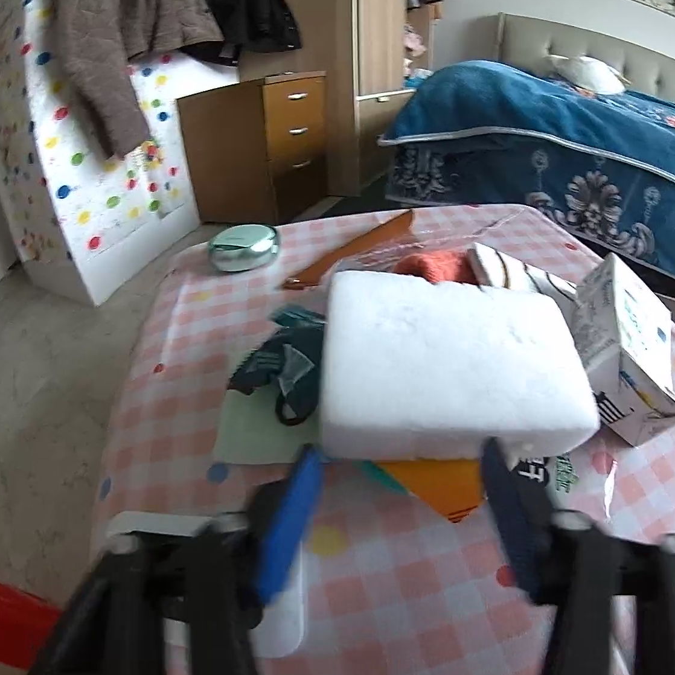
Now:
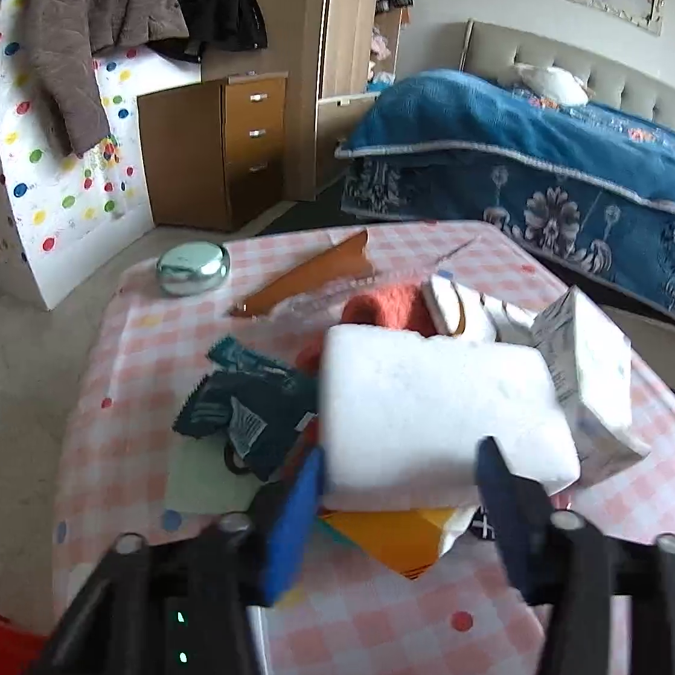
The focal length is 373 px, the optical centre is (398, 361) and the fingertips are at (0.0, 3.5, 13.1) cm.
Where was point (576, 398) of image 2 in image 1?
[617, 346]
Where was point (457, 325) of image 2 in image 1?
[502, 284]
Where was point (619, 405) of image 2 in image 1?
[660, 363]
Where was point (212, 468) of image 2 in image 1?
[262, 422]
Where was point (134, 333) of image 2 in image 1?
[187, 306]
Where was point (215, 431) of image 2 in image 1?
[268, 381]
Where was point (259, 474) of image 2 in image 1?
[308, 424]
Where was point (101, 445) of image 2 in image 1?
[151, 406]
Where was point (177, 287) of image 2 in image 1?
[229, 264]
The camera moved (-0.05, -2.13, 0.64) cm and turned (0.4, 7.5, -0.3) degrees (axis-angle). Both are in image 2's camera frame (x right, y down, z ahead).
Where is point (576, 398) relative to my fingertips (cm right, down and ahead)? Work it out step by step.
Match in image 1: (617, 346)
Lens distortion: too large to triangulate
Depth by eye ≈ 15.0 cm
Right of the camera ≈ 7.8 cm
Down from the camera ≈ 1.6 cm
Offset = (right, down, depth) - fingertips = (7.8, 1.6, 15.0) - (0.0, 3.5, 13.1) = (7.8, -1.9, 1.9) cm
Between the fingers? no
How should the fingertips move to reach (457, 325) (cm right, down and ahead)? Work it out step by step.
Match in image 1: (502, 284)
Lens distortion: small
With the camera's turn undone = (502, 284) rotated by (-0.4, -7.5, 0.3) degrees = (451, 289)
Shift in y = 289 - 325 = -36 px
Pixels from centre = 289 - 361 = -72 px
Depth = (focal length · move down - pixels from centre · move ahead) / shift = (373 · (-2.13) - (-72) · 0.64) / (-36) = (-794.49 - (-46.08)) / (-36) = -748.41 / (-36) = 20.8 cm
Right of the camera = (x - centre x) · depth / focal length = (457 - 398) · 20.8 / 373 = 3.3 cm
Down from the camera = (y - centre y) · depth / focal length = (325 - 361) · 20.8 / 373 = -2.0 cm
Offset = (right, down, depth) - fingertips = (3.3, -2.0, 20.8) - (0.0, 3.5, 13.1) = (3.3, -5.5, 7.7) cm
Between the fingers? no
